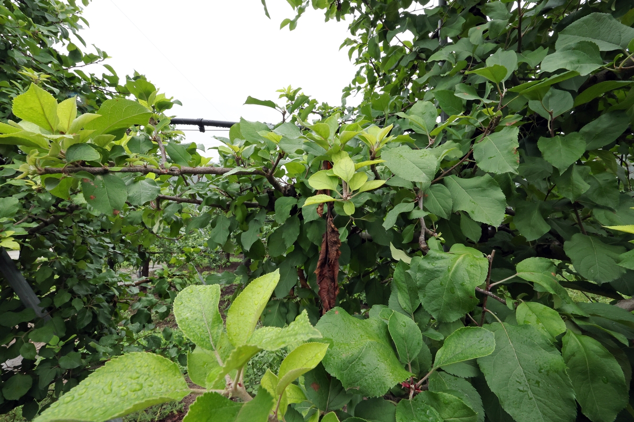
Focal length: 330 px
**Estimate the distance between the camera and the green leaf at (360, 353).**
256 mm

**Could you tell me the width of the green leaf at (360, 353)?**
55 mm

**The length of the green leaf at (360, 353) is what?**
77 mm

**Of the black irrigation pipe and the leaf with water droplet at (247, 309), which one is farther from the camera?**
The black irrigation pipe

